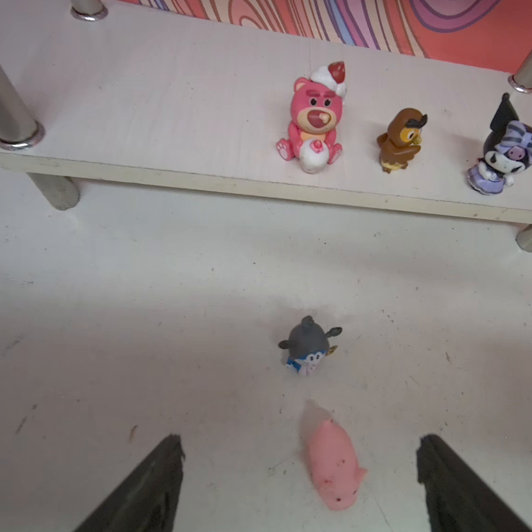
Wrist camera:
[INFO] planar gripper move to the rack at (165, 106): left: 10.9 cm and up: 8.7 cm
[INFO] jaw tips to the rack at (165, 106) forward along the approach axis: 22.4 cm
